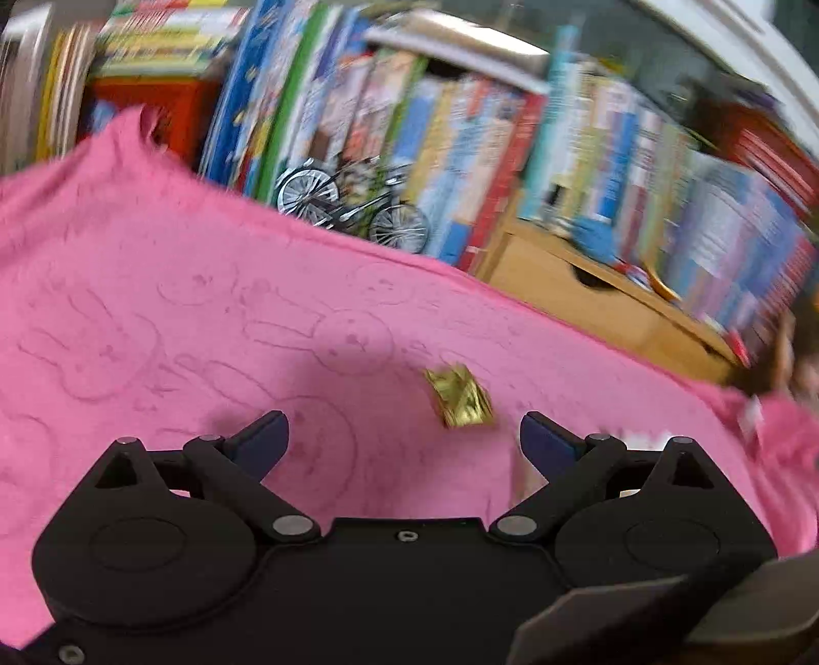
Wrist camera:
Query: If the robot picked up the pink towel near (166, 310), which horizontal direction would it need to carry it to reach the gold wrapper?
Result: right
Query: Is the gold wrapper thinner than 5 cm across? Return a boolean.
Result: true
